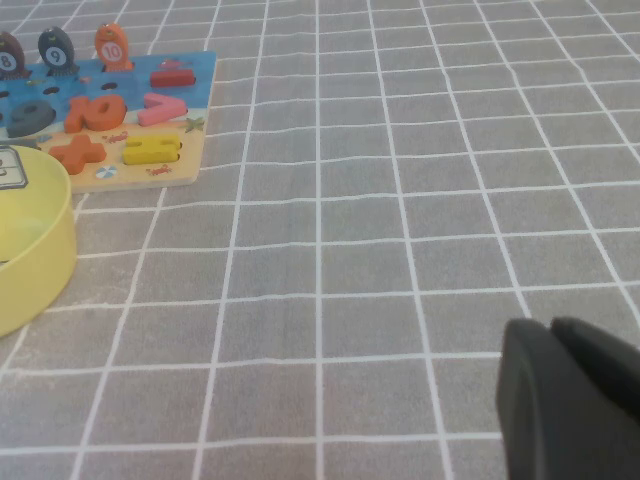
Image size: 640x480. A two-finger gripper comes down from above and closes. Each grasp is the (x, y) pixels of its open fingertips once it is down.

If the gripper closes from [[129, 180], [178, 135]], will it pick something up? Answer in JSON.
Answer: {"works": true}

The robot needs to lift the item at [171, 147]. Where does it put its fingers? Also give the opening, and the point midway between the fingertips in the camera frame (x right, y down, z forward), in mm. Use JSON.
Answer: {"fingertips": [[171, 178], [173, 130]], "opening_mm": 55, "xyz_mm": [-91, -61, 396]}

